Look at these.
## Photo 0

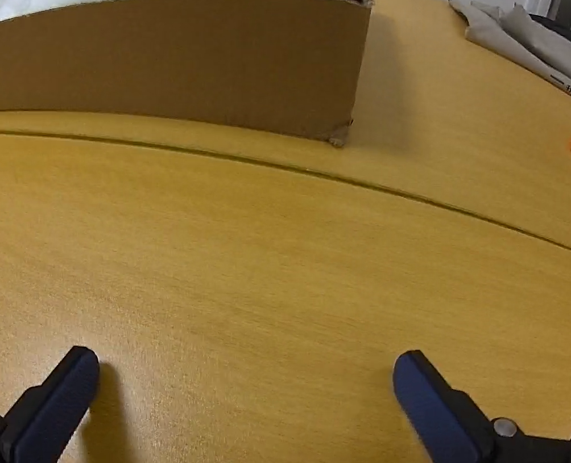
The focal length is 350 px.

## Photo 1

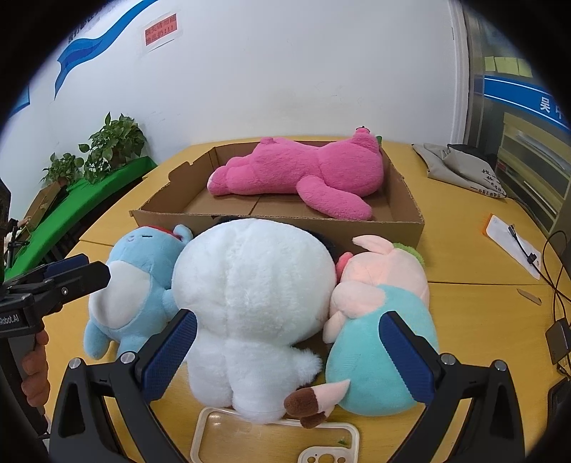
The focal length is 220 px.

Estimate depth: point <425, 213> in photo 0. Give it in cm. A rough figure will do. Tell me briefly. Around 17 centimetres.
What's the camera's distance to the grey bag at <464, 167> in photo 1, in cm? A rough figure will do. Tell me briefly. Roughly 48 centimetres.
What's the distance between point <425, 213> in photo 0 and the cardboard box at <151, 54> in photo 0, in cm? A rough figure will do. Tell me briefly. Roughly 16 centimetres.
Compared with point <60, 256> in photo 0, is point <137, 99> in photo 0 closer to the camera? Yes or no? No
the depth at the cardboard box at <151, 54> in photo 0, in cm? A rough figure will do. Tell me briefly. Its depth is about 16 centimetres.
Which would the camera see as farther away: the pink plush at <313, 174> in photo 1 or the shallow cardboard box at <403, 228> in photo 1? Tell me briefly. The farther one is the pink plush.
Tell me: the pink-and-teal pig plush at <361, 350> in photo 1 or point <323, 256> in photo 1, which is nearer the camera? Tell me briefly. Looks like the pink-and-teal pig plush at <361, 350> in photo 1.
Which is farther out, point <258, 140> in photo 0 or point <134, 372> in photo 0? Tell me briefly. Point <258, 140> in photo 0 is more distant.
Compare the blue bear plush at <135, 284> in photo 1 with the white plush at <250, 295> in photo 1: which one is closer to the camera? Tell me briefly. The white plush sits closer.
